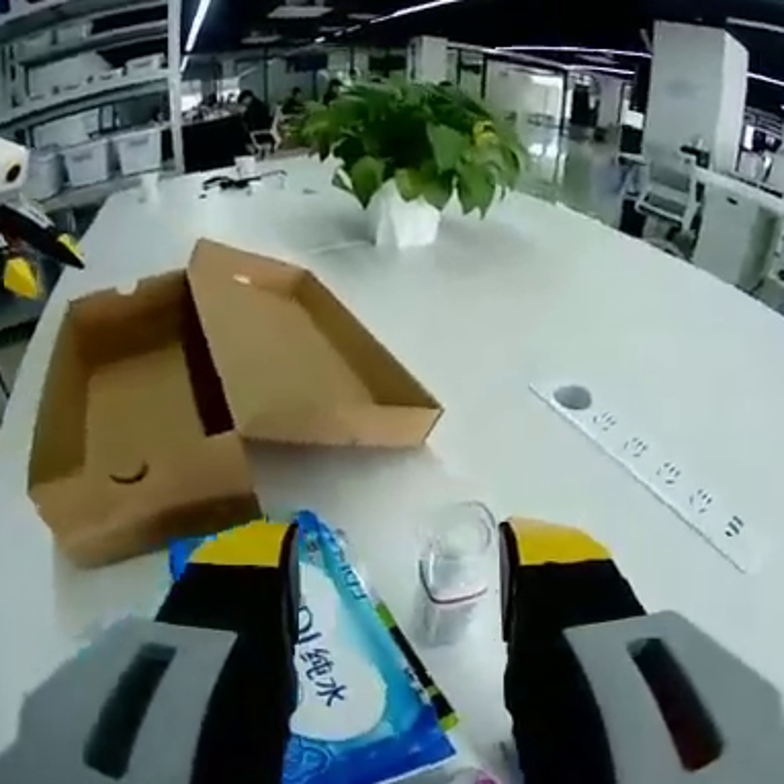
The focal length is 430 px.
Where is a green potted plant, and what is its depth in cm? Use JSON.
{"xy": [418, 148], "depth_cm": 60.8}
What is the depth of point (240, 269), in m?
0.493
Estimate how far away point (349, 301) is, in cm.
57.6
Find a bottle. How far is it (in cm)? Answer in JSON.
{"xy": [459, 557], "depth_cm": 15.5}
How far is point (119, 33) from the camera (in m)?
2.186
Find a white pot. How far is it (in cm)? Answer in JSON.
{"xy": [400, 222], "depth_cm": 71.6}
